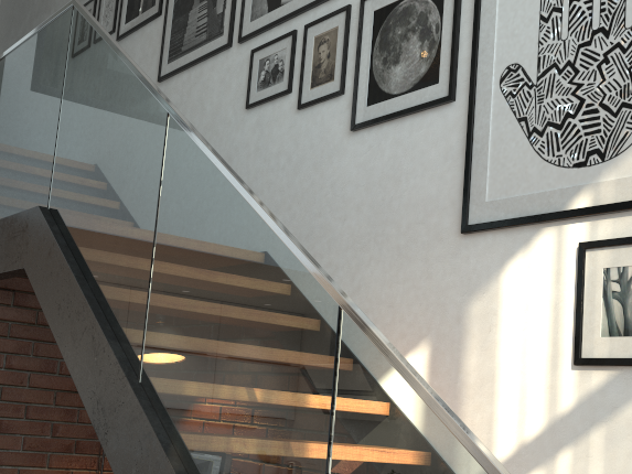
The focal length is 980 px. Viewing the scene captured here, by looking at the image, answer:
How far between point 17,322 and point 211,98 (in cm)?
166

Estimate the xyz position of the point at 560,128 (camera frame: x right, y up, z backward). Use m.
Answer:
(0.85, 0.38, -3.46)

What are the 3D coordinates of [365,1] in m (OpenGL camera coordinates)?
(0.22, 1.08, -4.53)

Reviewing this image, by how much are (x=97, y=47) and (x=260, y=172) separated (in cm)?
127

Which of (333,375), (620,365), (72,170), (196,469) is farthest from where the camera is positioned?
(72,170)

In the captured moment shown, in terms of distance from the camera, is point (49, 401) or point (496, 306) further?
point (49, 401)

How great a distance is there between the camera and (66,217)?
3.98 m

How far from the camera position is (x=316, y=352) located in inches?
96.7

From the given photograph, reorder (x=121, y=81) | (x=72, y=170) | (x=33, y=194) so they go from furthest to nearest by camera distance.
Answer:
(x=33, y=194) → (x=72, y=170) → (x=121, y=81)

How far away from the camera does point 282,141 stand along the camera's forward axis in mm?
4912

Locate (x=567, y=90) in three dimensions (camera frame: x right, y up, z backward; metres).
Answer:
(0.87, 0.51, -3.47)

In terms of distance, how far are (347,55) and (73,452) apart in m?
2.56

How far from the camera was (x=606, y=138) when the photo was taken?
330 cm

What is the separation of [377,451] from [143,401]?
3.71ft

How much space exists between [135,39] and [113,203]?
3289mm

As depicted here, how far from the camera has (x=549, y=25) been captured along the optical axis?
141 inches

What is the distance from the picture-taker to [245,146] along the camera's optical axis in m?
5.20

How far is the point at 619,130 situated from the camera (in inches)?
128

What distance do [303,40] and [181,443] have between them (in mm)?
2567

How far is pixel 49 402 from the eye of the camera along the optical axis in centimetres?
516

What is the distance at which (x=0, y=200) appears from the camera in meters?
4.72

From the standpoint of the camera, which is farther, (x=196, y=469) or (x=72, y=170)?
(x=72, y=170)

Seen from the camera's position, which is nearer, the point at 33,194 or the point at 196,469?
the point at 196,469
